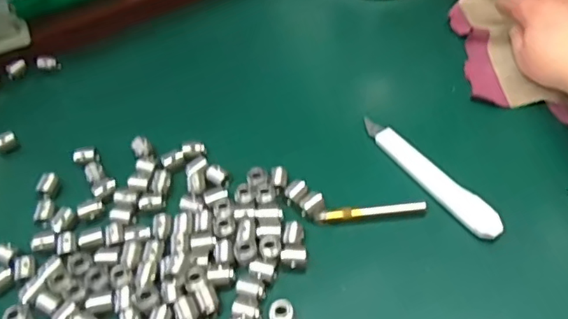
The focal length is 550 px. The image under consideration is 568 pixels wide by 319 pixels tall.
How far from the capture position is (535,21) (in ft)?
1.519

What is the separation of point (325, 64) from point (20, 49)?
1.016 ft

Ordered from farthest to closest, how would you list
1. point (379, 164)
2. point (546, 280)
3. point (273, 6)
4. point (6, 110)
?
point (273, 6), point (6, 110), point (379, 164), point (546, 280)

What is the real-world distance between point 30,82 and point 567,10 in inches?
19.49

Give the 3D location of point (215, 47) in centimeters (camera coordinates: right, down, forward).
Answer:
(-7.6, -12.4, 60.7)

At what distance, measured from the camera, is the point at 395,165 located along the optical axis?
45.1 centimetres

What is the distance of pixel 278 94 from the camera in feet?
1.861

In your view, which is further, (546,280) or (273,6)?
(273,6)

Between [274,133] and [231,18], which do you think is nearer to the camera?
[274,133]

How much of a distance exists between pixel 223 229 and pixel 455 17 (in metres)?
0.325

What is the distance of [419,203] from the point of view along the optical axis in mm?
409

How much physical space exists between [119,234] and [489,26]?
39.5 cm

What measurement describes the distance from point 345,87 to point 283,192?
0.577 ft

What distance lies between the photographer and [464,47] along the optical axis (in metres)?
0.534

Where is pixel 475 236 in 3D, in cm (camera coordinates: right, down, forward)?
(13.7, 5.5, 39.2)

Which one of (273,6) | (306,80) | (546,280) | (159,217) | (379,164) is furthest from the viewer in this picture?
(273,6)

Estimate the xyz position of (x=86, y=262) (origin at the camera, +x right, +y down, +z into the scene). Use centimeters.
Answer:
(-14.0, 7.3, 38.9)

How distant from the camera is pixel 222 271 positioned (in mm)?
375

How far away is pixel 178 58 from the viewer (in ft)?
1.955

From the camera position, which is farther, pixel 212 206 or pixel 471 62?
pixel 471 62

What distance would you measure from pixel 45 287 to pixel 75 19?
33.2 centimetres

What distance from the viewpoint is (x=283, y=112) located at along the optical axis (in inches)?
21.71

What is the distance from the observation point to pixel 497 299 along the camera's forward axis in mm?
365
